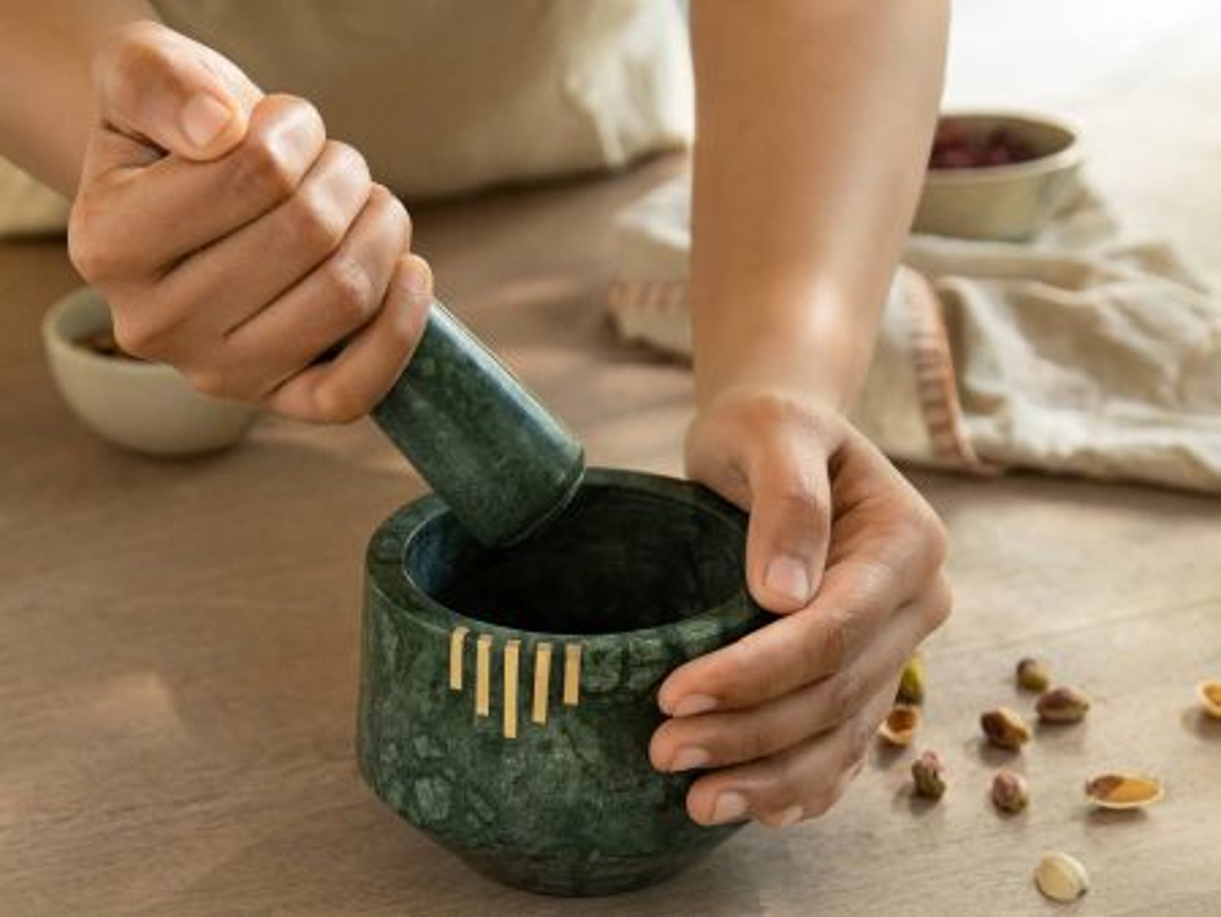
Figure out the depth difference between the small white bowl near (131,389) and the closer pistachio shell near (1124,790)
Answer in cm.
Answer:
20 cm
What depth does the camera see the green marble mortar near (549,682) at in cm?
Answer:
87 cm
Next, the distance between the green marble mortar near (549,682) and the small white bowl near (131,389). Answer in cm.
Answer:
37 cm
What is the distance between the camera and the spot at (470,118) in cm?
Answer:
146 cm
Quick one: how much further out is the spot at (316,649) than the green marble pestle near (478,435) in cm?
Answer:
17 cm
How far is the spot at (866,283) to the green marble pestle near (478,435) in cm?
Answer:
20 cm
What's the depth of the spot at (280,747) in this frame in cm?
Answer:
101 cm
